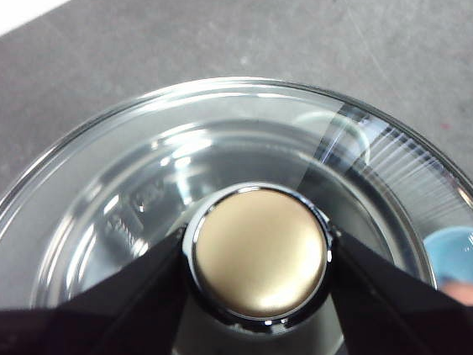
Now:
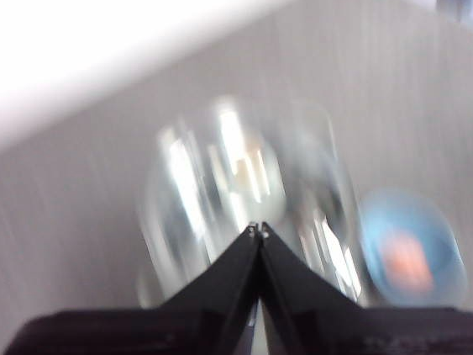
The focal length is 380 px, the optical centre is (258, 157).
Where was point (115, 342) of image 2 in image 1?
on the gripper
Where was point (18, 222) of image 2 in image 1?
out of view
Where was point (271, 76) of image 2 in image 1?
[256, 42]
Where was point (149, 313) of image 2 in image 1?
on the gripper
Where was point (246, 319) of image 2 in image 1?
on the gripper
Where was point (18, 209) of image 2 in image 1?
out of view
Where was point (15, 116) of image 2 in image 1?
out of view
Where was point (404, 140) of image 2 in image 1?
[451, 132]
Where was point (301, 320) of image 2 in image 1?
on the gripper
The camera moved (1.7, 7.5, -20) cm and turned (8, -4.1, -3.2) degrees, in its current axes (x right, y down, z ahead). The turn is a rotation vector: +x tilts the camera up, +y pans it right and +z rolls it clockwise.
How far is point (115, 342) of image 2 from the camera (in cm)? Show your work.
Same point in image 1: it moves with the camera, so can't triangulate
Estimated depth ≈ 5.2 cm
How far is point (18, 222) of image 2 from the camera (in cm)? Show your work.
Same point in image 1: out of view, so can't triangulate
Estimated depth ≈ 54.8 cm
